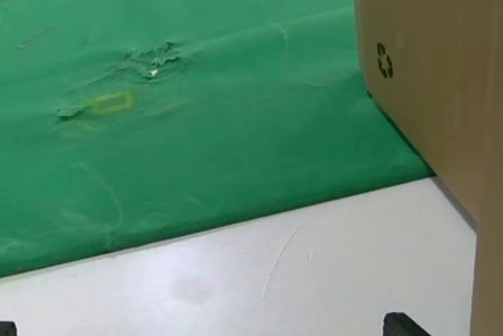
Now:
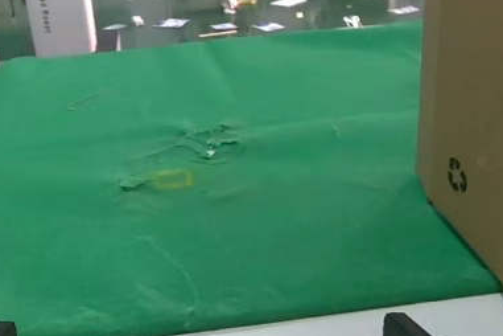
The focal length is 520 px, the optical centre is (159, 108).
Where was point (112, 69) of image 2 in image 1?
[67, 2]
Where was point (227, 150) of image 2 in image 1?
[171, 67]
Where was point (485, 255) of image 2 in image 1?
[415, 141]
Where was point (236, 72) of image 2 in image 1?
out of view
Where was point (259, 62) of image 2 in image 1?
out of view
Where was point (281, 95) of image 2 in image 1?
[234, 6]
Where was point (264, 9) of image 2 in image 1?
out of view
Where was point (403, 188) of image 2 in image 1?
[344, 84]
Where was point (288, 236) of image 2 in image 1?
[220, 145]
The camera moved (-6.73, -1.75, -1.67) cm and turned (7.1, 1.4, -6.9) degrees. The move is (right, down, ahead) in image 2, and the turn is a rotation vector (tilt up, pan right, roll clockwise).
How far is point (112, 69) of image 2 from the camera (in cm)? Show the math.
Same point in image 1: (67, 2)
Lens distortion: small
Corrected for the turn = (67, 2) rotated by (-7.1, -1.4, 6.9) degrees = (65, 57)
Parallax in x = 65 - 112 = -47 px
Pixels from centre = 65 - 159 = -94 px
Depth = (focal length * move right - pixels from centre * move ahead) / parallax = (520 * (-6.73) - (-94) * (-1.67)) / (-47) = (-3499.6 - 156.98) / (-47) = -3656.58 / (-47) = 77.8 cm
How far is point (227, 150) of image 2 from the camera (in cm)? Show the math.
Same point in image 1: (171, 67)
Lens distortion: small
Corrected for the turn = (171, 67) rotated by (-7.1, -1.4, 6.9) degrees = (159, 132)
Parallax in x = 159 - 227 = -68 px
Pixels from centre = 159 - 159 = 0 px
Depth = (focal length * move right - pixels from centre * move ahead) / parallax = (520 * (-6.73) - 0 * (-1.67)) / (-68) = (-3499.6 - 0) / (-68) = -3499.6 / (-68) = 51.5 cm
